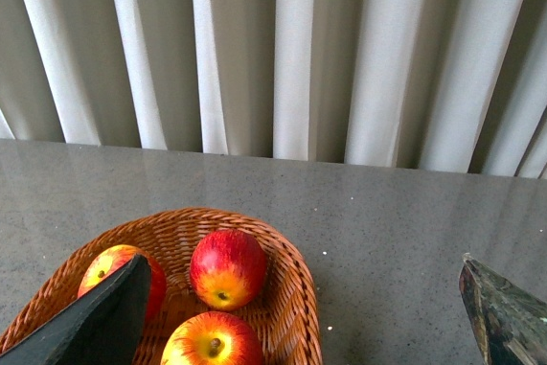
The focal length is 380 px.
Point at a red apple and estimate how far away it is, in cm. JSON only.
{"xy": [213, 354], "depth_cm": 25.8}
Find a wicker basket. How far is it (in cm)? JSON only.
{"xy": [283, 317], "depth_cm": 33.6}
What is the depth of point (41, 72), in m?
0.693
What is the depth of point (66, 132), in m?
0.718
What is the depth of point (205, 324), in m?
0.272
